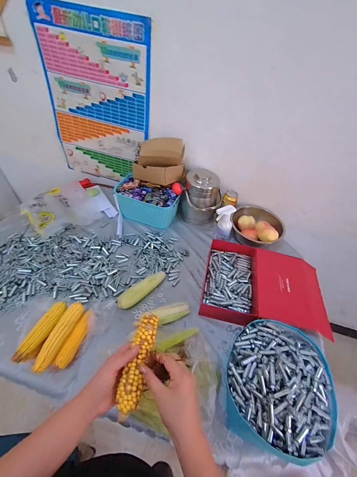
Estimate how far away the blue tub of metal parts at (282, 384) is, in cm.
59.8
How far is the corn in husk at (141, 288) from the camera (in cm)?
78.6
